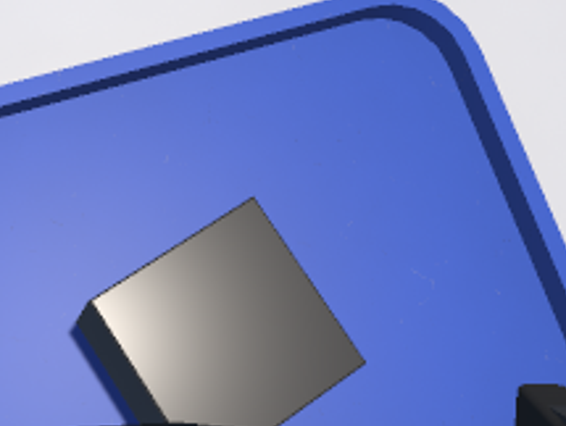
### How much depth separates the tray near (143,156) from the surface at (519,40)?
3.9 centimetres

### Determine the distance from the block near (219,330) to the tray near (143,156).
6.1 centimetres

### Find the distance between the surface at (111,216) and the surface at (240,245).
4.8 centimetres

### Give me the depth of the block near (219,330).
18.8 centimetres

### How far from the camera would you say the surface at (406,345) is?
24.0 centimetres

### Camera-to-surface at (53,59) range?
23.4 centimetres

